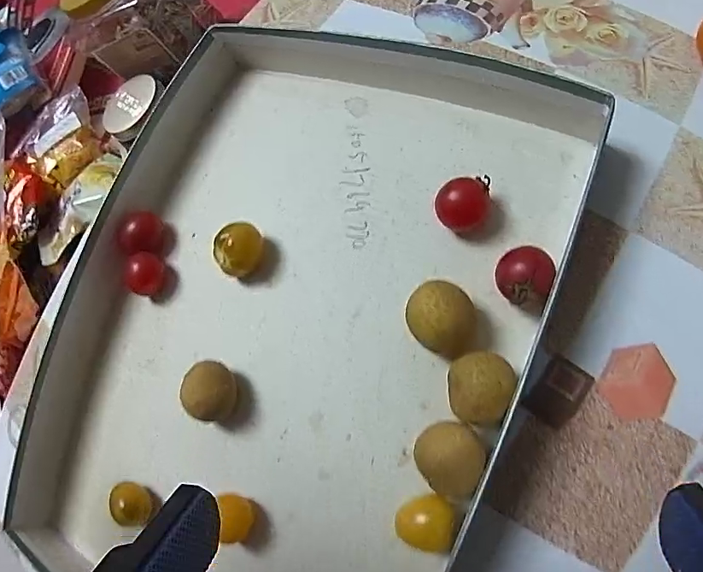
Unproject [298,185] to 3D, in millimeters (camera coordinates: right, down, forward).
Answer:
(-26, -48, 246)

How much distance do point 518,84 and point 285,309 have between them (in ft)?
0.46

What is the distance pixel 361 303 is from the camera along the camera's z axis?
220 mm

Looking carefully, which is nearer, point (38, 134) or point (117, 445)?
point (117, 445)

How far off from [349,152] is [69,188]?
14.83 inches

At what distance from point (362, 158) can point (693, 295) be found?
0.520ft

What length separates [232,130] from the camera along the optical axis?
271mm

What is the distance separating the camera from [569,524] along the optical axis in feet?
0.57

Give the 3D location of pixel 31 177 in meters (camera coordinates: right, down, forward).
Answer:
(-0.341, -0.120, 0.472)

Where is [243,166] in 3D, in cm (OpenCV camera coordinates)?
(-5.6, -6.1, 26.0)

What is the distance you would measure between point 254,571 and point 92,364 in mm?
137

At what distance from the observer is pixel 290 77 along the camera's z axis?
0.27 meters

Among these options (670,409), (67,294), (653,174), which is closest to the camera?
(670,409)

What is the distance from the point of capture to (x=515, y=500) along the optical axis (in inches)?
7.23

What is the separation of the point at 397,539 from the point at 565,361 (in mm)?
97

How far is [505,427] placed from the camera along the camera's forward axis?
0.16m

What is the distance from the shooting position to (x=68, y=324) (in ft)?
0.78

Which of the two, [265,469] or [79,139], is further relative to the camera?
[79,139]

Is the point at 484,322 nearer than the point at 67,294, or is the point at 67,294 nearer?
the point at 484,322

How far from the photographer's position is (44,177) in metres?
0.49

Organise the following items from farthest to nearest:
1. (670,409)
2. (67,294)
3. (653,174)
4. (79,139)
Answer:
(79,139), (67,294), (653,174), (670,409)

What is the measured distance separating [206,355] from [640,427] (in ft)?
0.62

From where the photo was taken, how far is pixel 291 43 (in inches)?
9.66
